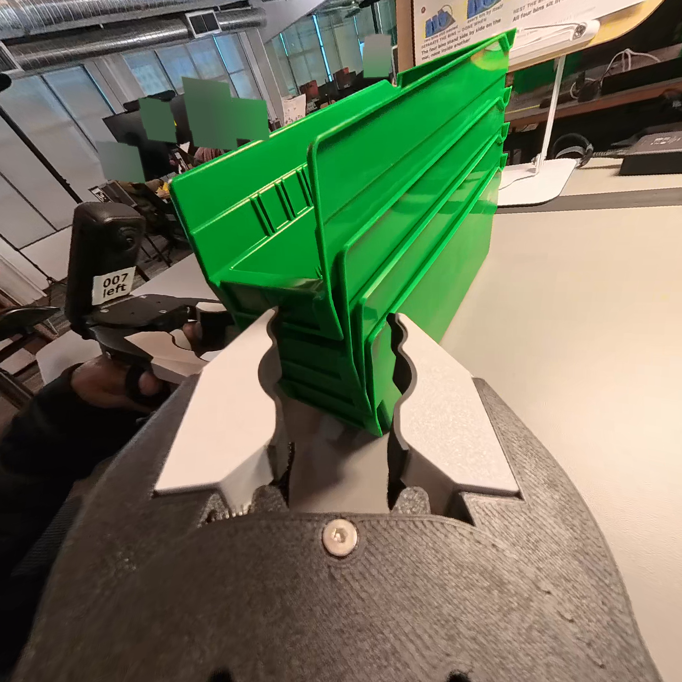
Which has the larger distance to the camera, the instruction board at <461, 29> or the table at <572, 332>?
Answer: The instruction board
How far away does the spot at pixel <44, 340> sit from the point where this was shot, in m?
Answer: 2.099 m
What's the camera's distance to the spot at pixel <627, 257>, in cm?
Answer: 27.3 cm
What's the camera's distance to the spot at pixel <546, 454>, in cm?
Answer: 7.0 cm
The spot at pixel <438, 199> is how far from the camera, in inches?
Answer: 7.4 in
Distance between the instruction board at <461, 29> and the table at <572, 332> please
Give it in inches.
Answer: 19.2 in
